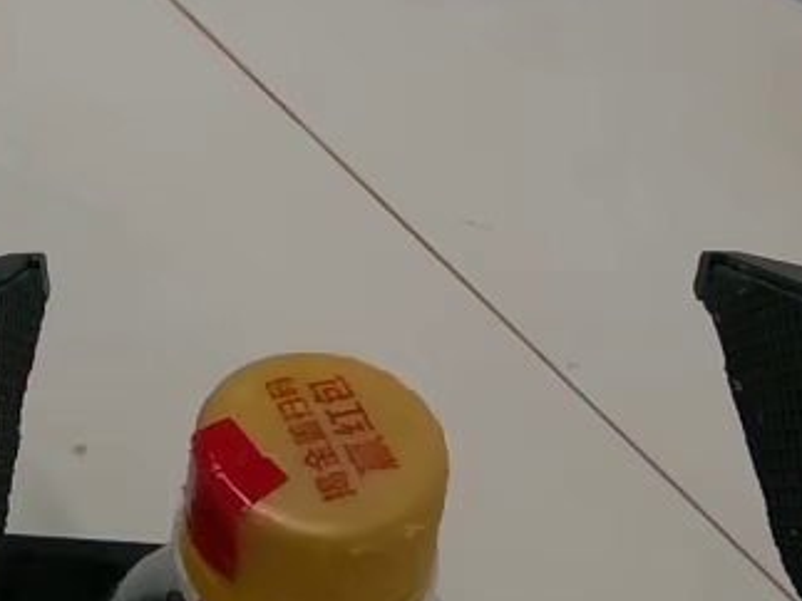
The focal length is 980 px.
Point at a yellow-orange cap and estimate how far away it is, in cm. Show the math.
Pixel: (316, 488)
Opposite edges: (189, 484), (439, 525)
Size in pixels = sqrt((439 - 189)^2 + (525 - 484)^2) = 253 px
Physical size: about 2.8 cm
Distance from the camera = focal length * physical size / size in pixels = 980 * 2.8 / 253 = 10.8 cm
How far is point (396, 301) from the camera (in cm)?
37.1
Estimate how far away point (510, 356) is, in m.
0.353
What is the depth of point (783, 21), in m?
0.619
